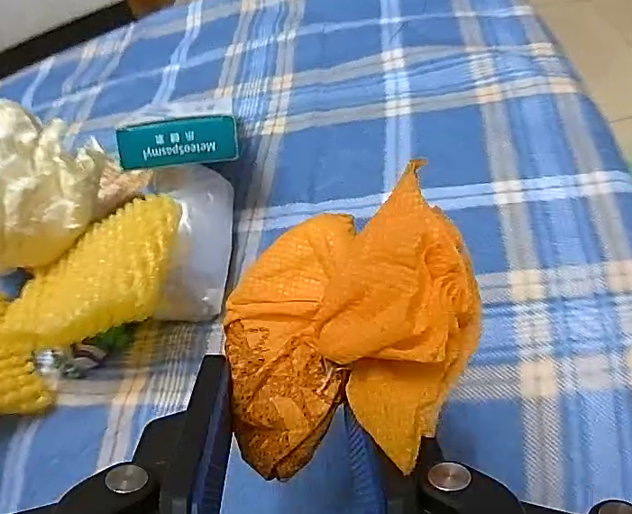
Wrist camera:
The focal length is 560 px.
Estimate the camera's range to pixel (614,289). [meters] Around 0.177 m.
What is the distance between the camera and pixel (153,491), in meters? 0.075 m, roughly.
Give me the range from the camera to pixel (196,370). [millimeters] 203 mm, roughly.
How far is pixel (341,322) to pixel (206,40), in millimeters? Estimated: 325 mm.
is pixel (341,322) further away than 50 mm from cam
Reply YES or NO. YES
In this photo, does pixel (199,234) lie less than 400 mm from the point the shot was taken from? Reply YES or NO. YES
